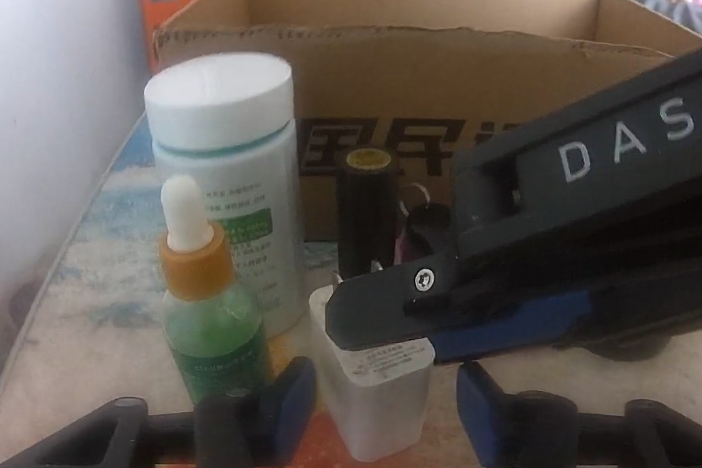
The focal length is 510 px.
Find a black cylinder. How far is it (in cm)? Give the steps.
Position in the image: (365, 212)
Endpoints: (337, 213), (398, 213)
Apparent span = 398 - 337 = 61 px
Physical span ≈ 2.2 cm
Distance = focal length × physical span / apparent span = 510 × 2.2 / 61 = 18.4 cm
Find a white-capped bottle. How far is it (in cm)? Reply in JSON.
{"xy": [229, 171], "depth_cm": 14.9}
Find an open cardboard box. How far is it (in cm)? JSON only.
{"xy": [440, 75], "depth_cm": 19.7}
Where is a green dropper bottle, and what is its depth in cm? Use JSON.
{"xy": [212, 307], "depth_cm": 13.2}
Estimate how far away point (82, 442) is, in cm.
7.5
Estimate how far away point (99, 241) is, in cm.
24.9
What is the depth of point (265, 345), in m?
0.152
